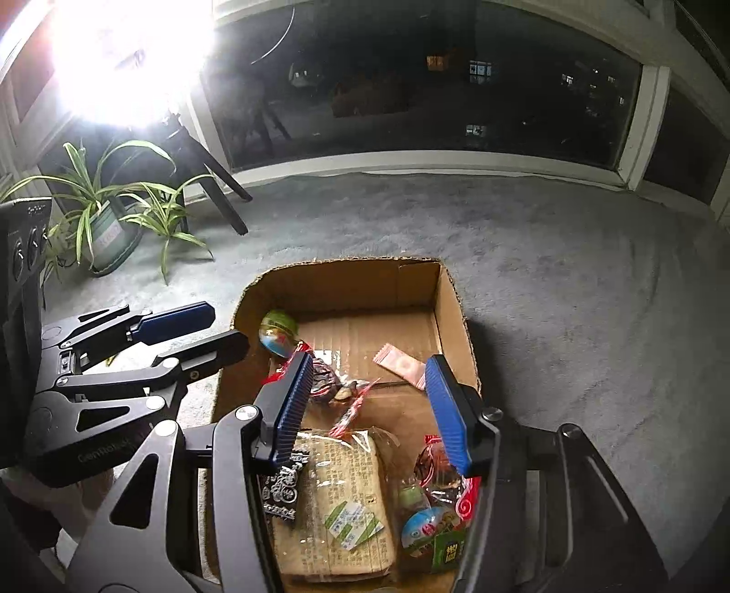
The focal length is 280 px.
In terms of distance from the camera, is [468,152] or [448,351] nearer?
[448,351]

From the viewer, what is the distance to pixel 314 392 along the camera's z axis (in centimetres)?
18.5

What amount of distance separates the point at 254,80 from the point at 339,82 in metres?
0.142

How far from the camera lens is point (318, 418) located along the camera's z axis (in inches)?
7.18

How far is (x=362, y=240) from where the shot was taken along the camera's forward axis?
34.0cm

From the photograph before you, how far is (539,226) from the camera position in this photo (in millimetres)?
334

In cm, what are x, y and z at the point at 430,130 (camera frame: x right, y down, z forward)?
(11.0, -26.9, 41.8)

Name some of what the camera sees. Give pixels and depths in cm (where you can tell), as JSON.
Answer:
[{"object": "pink sachet", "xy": [399, 365], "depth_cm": 22.5}, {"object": "capsule toy", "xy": [276, 337], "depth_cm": 23.1}, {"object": "bright lamp", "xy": [127, 59]}, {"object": "potted spider plant", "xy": [109, 227]}, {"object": "large beige packet", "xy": [337, 497], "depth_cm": 14.0}, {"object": "open cardboard box", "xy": [346, 283], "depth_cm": 24.7}]

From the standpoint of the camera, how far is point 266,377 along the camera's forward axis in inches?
9.01

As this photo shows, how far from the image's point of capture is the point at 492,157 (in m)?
0.431

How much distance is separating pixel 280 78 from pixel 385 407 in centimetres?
47.7

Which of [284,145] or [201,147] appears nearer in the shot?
[201,147]

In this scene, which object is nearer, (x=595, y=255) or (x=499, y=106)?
(x=595, y=255)

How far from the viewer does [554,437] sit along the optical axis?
2.50 inches

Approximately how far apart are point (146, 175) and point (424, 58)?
488 millimetres

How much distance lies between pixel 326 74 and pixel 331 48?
0.047 metres

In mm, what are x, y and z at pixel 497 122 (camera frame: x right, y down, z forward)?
(232, -291, 393)

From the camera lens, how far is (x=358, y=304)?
0.869 ft
